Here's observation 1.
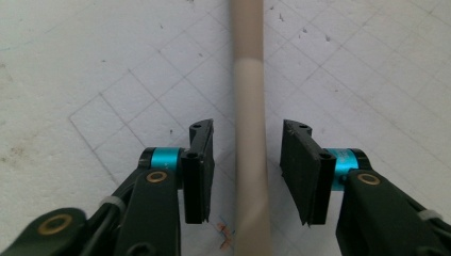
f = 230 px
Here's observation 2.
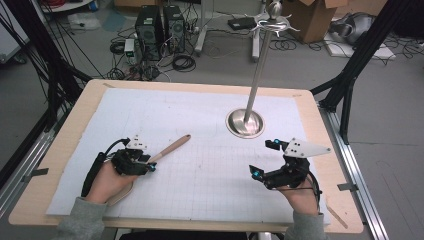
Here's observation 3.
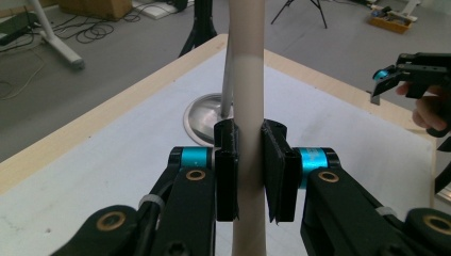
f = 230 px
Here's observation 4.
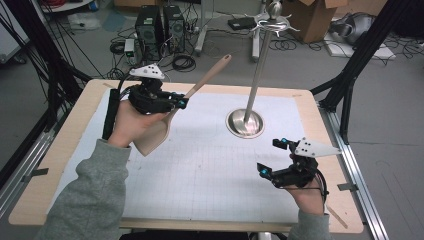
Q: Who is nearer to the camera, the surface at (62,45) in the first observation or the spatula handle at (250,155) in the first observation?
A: the spatula handle at (250,155) in the first observation
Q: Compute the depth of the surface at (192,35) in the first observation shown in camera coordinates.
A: 135 mm
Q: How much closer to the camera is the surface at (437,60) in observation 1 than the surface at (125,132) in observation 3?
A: 267 mm
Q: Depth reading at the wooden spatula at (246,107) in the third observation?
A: 94 mm
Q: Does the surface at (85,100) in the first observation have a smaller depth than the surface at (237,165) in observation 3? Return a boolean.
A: false
